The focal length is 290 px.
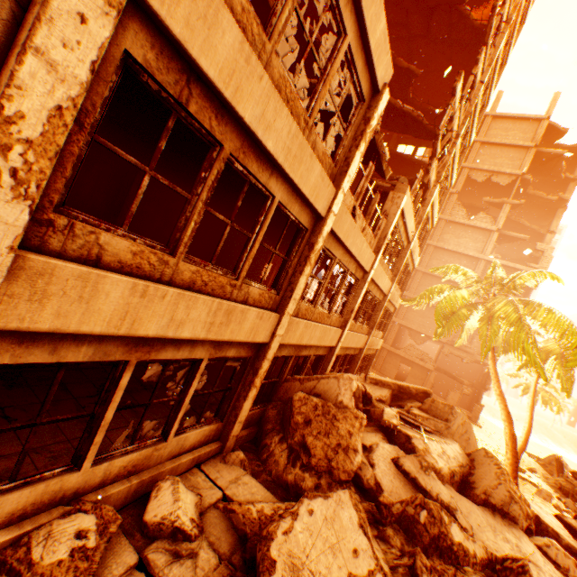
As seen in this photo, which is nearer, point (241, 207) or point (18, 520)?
point (18, 520)

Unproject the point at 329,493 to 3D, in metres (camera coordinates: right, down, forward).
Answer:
(0.68, 3.39, 4.77)

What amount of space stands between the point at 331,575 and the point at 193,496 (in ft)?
7.79

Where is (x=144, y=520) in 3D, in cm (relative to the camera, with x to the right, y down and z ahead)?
(-205, 331, 411)

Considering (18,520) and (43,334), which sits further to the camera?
(18,520)

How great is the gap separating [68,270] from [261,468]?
5824 mm

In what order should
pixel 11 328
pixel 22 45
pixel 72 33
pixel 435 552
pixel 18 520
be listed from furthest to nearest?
pixel 435 552
pixel 18 520
pixel 11 328
pixel 72 33
pixel 22 45

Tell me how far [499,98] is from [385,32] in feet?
122

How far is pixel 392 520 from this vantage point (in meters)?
5.11

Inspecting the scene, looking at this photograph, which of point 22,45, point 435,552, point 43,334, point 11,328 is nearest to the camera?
point 22,45

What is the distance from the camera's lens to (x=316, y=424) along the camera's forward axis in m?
6.67

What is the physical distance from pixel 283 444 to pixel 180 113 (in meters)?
6.64

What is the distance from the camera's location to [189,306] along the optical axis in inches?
159

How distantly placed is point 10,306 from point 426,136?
725 inches

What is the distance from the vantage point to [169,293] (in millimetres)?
3680

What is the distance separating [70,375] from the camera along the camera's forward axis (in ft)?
20.7

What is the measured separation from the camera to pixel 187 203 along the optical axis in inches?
144

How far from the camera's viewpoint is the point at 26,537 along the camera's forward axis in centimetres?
327

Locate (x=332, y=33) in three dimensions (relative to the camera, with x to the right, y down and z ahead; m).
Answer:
(1.94, -11.28, 12.78)

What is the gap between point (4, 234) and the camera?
2164 mm

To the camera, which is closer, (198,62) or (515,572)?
(198,62)

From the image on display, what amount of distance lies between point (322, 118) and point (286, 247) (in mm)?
8093

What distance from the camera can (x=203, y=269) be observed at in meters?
4.18
